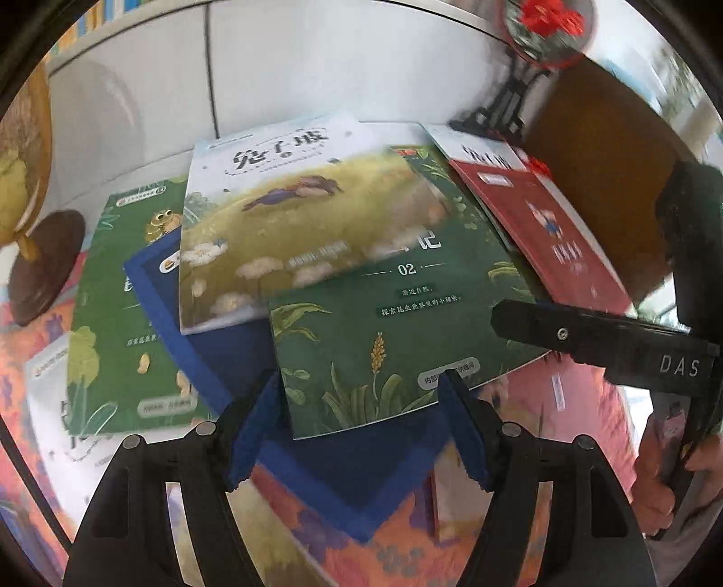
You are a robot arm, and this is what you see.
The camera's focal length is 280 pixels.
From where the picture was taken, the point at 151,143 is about 19.5 cm away.
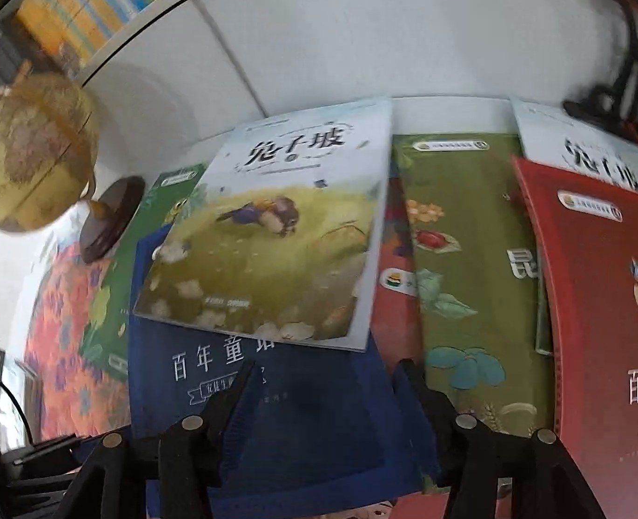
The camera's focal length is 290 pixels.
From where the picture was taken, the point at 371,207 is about 16.2 cm away.
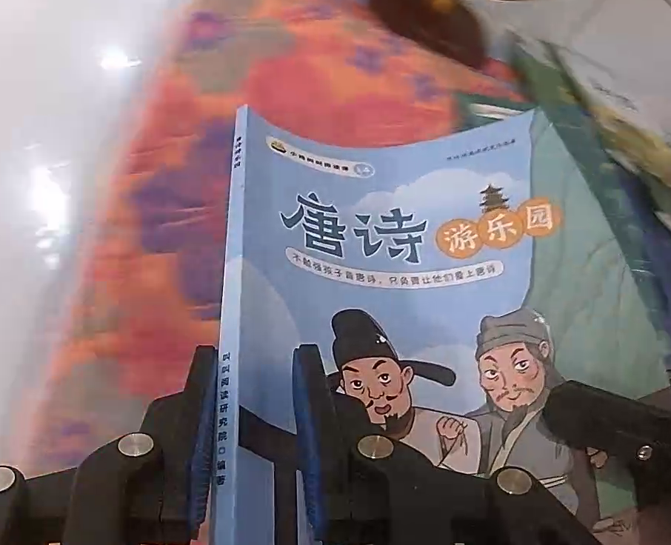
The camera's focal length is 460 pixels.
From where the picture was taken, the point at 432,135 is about 29.7 cm away.
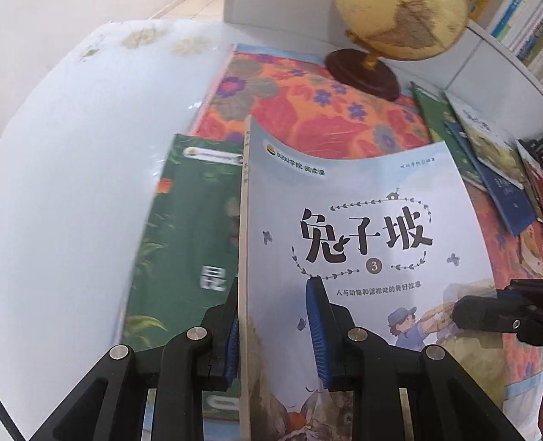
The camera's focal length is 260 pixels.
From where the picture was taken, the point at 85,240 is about 19.2 cm away.
